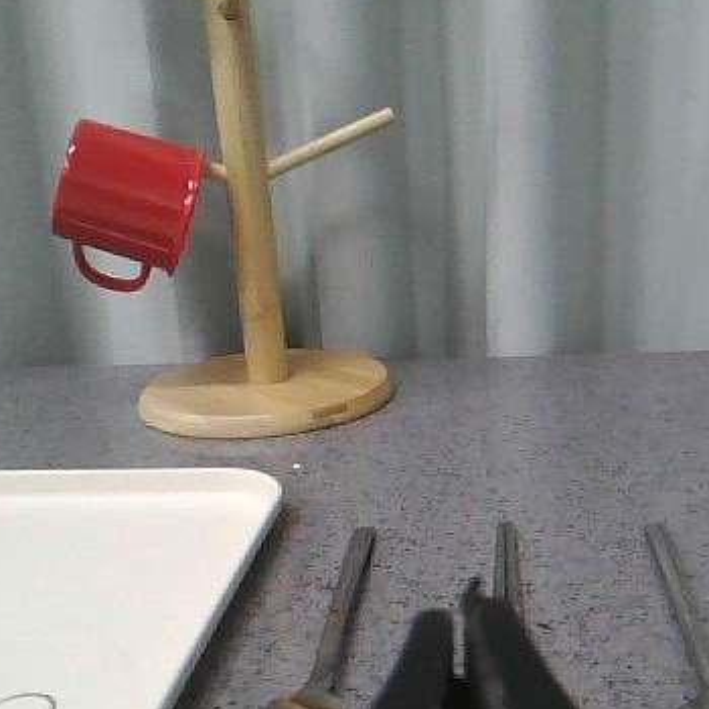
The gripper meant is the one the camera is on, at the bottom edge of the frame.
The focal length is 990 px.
**Still short of the thin shiny metal handle @ x=659, y=539 after the jaws advance 38 cm straight ahead? True or false?**
False.

**Would moving the gripper 50 cm in its pointing direction leave it still before the white plate @ x=11, y=622? True or false?**
False.

**What lateral correction lines the TCP up with the white plate @ x=11, y=622?**
Left by 15.9 cm.

